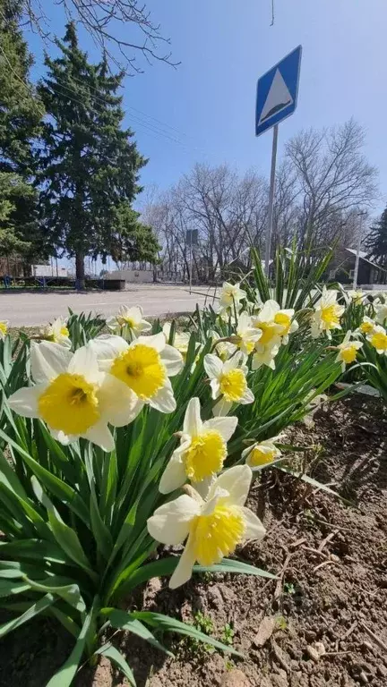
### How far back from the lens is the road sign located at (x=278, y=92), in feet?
Around 11.7 feet

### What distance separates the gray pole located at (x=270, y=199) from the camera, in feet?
Around 12.9 feet

